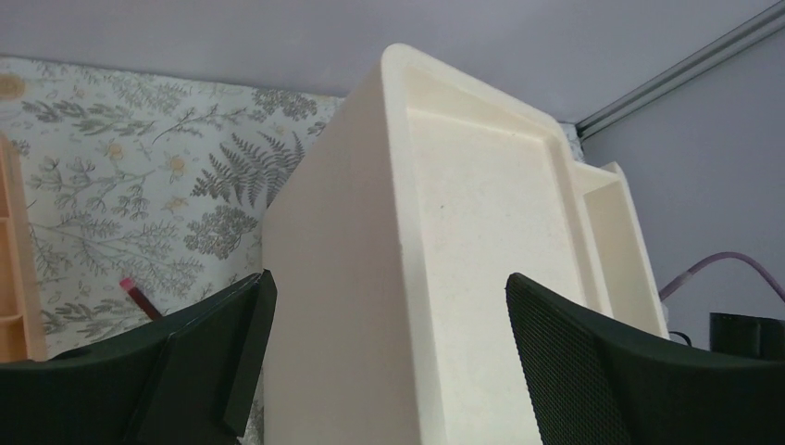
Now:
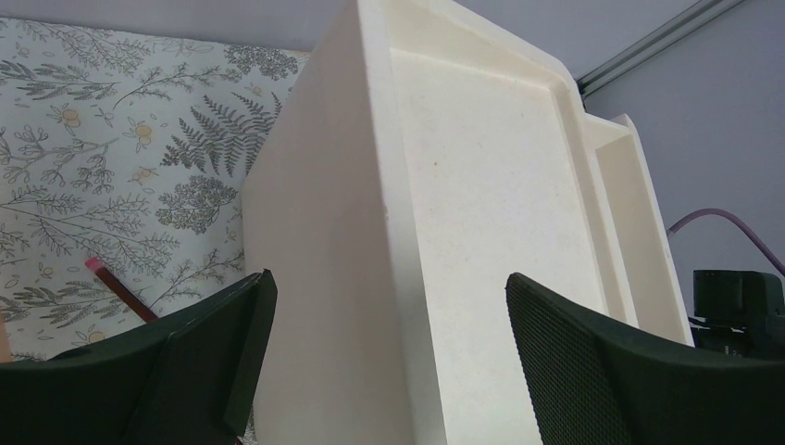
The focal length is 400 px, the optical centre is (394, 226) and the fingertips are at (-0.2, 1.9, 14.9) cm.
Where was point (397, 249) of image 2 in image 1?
[410, 280]
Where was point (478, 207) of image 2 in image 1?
[477, 245]
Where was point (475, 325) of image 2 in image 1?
[473, 348]
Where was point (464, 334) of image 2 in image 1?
[464, 355]
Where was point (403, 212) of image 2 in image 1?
[415, 249]
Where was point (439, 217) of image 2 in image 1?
[444, 253]
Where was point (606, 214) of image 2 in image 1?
[592, 254]
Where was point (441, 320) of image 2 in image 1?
[444, 342]
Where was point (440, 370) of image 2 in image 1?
[443, 386]
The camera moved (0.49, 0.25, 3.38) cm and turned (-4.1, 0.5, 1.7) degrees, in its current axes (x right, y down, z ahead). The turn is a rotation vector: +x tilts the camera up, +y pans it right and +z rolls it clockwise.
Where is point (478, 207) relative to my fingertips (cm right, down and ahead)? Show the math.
In image 1: (477, 245)
Lens distortion: small
With the camera's turn undone = (477, 245) rotated by (4.1, -0.5, -1.7) degrees = (473, 214)
Parallax in y = 214 − 207 = 7 px, too small to triangulate
Depth by eye ≈ 22.2 cm
Right of the camera = (x − centre x) × depth ÷ focal length = (478 − 394) × 22.2 ÷ 400 = 4.7 cm
Down from the camera = (y − centre y) × depth ÷ focal length = (207 − 226) × 22.2 ÷ 400 = -1.1 cm
From the fingertips = (right, down, depth) − fingertips = (4.7, -1.1, 22.2) − (-0.2, 1.9, 14.9) = (4.9, -3.0, 7.3) cm
Would the fingertips close on that exact spot? no
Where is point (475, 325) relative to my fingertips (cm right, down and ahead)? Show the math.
In image 1: (473, 348)
Lens distortion: small
With the camera's turn undone = (473, 348) rotated by (4.1, -0.5, -1.7) degrees = (471, 315)
Parallax in y = 315 − 325 = -10 px
Pixels from centre = 315 − 226 = 89 px
Depth = (focal length × move down − pixels from centre × move ahead) ÷ parallax = (400 × 0.25 − 89 × 3.38) ÷ (-10) = (100 − 300.82) ÷ (-10) = -200.82 ÷ (-10) = 20.1 cm
Right of the camera = (x − centre x) × depth ÷ focal length = (475 − 394) × 20.1 ÷ 400 = 4.1 cm
Down from the camera = (y − centre y) × depth ÷ focal length = (325 − 226) × 20.1 ÷ 400 = 5.0 cm
From the fingertips = (right, down, depth) − fingertips = (4.1, 5.0, 20.1) − (-0.2, 1.9, 14.9) = (4.3, 3.1, 5.2) cm
Would the fingertips close on that exact spot? no
